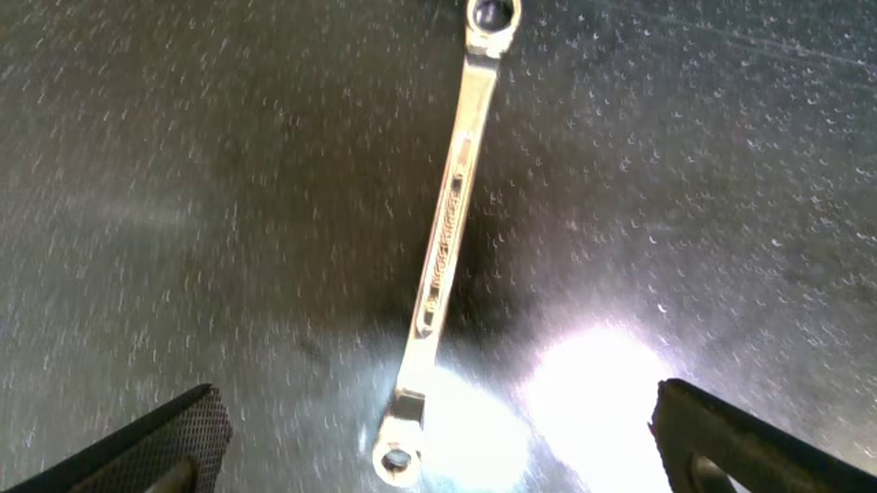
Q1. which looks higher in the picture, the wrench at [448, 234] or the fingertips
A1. the wrench at [448, 234]

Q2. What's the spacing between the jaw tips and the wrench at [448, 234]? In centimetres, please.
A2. around 9.6 cm

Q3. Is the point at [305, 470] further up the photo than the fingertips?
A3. no

